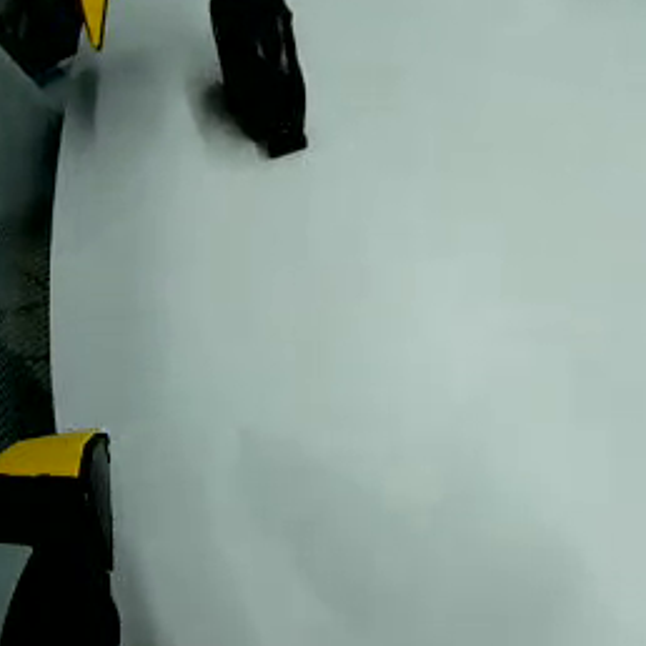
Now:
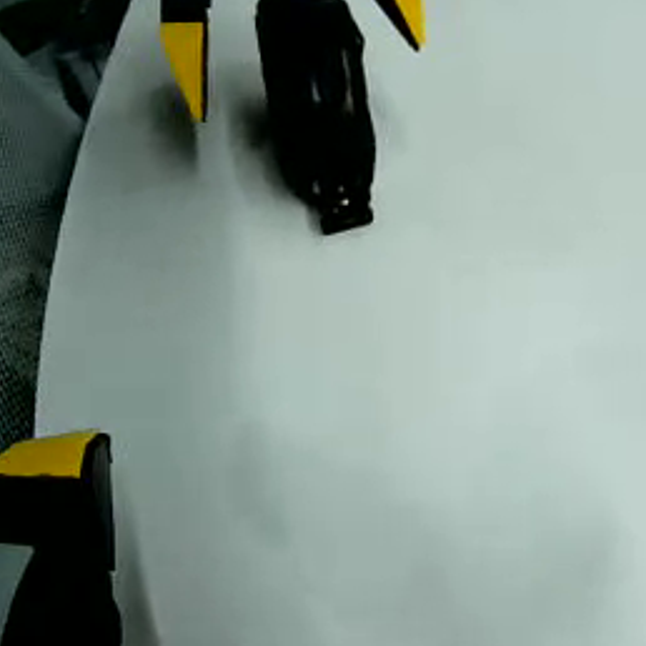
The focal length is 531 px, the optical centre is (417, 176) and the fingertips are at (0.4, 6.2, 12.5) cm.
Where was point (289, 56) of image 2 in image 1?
[239, 29]
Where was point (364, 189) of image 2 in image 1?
[299, 120]
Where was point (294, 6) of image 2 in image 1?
out of view
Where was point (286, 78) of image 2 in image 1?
[238, 47]
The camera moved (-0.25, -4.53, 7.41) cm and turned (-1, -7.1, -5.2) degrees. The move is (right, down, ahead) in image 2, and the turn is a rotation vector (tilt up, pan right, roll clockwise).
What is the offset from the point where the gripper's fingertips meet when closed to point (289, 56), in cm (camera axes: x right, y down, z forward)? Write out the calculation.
Same point in image 1: (239, 29)
Lens distortion: too large to triangulate
Depth by eye ≈ 23.8 cm
Right of the camera ≈ -6.0 cm
Down from the camera ≈ -5.6 cm
From the fingertips = (right, down, depth) − fingertips = (-6.0, -5.6, 23.8) − (0.4, 6.2, 12.5) = (-6.4, -11.8, 11.3) cm
Between the fingers? no
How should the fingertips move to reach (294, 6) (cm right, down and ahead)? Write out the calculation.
Same point in image 1: out of view, so can't triangulate
Depth by eye ≈ 24.2 cm
Right of the camera ≈ -6.0 cm
Down from the camera ≈ -8.2 cm
From the fingertips = (right, down, depth) − fingertips = (-6.0, -8.2, 24.2) − (0.4, 6.2, 12.5) = (-6.4, -14.4, 11.7) cm
Between the fingers? no
